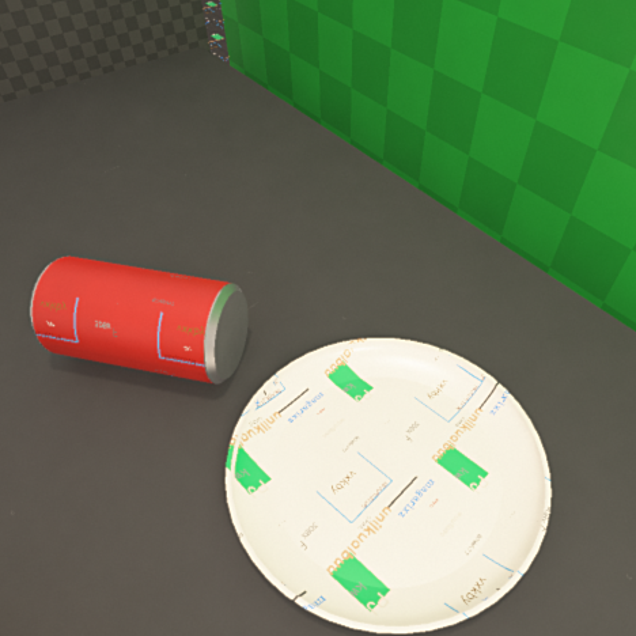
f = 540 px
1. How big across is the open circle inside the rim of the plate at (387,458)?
182 mm
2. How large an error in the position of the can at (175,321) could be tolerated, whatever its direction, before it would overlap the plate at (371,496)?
24 mm
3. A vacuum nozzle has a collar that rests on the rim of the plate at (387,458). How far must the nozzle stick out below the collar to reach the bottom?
13 mm
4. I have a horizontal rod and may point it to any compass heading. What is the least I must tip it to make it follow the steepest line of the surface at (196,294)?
1°
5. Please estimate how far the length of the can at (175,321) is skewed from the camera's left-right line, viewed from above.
14°
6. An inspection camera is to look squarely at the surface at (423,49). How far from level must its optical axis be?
0°
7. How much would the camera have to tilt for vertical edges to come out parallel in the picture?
47°
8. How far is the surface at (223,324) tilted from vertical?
2°
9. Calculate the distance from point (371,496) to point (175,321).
155 mm
